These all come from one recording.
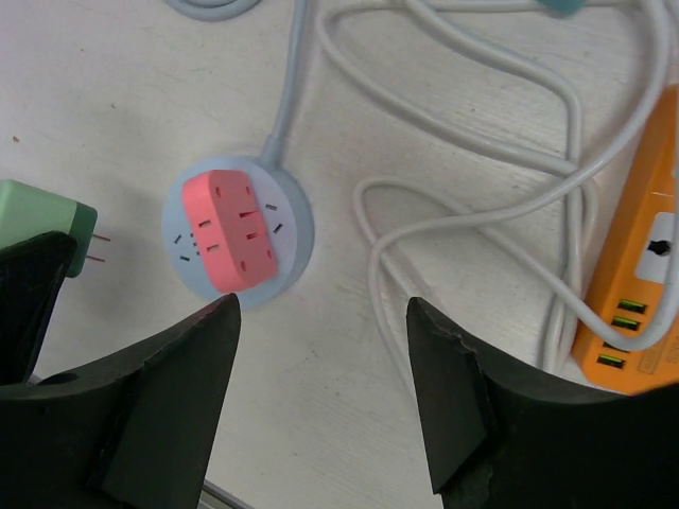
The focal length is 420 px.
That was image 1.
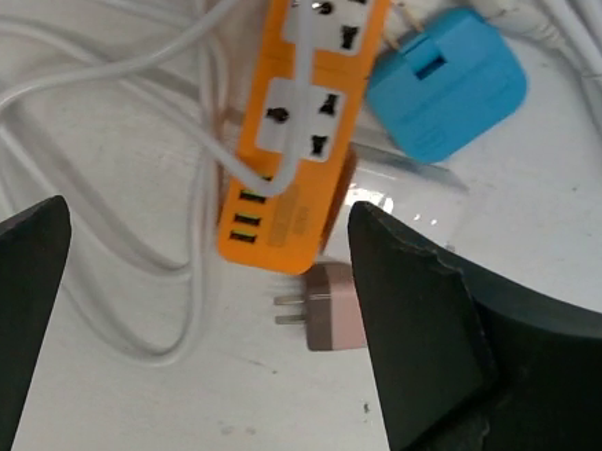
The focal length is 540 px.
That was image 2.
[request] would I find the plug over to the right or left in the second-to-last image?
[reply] left
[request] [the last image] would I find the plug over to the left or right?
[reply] right
